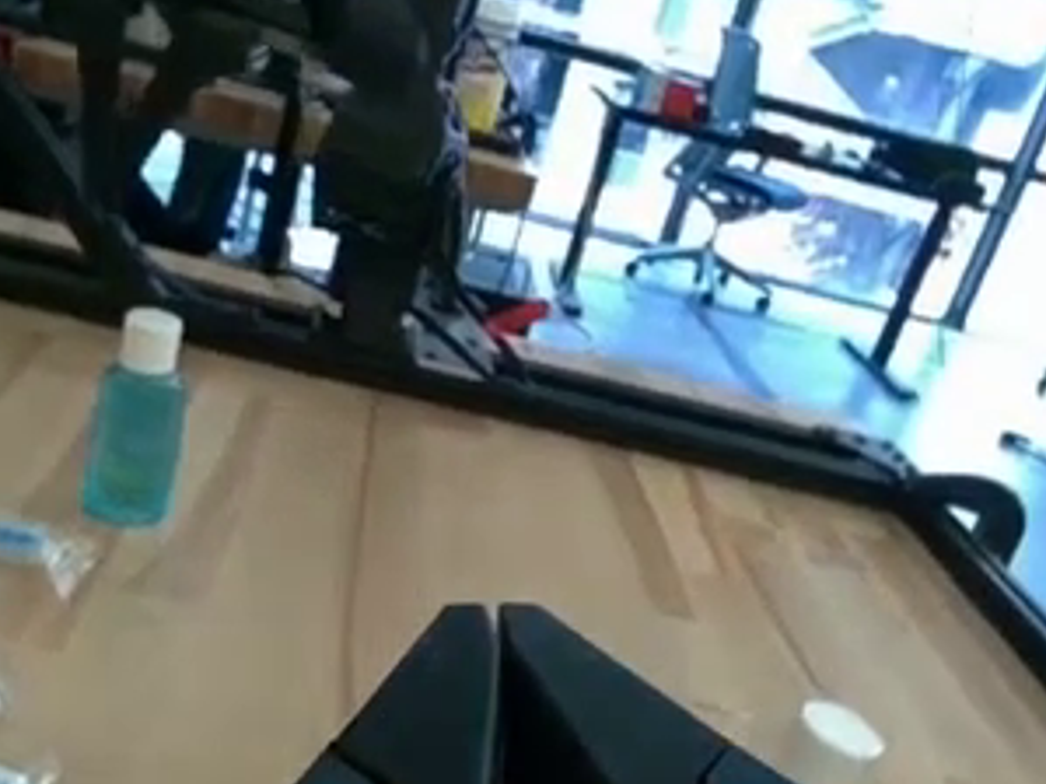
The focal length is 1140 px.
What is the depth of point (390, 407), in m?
0.683
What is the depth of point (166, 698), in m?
0.390
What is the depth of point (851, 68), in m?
4.503
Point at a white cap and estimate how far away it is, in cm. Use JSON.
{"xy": [152, 327], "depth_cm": 45.8}
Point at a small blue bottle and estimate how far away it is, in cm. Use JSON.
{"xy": [138, 432], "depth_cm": 46.9}
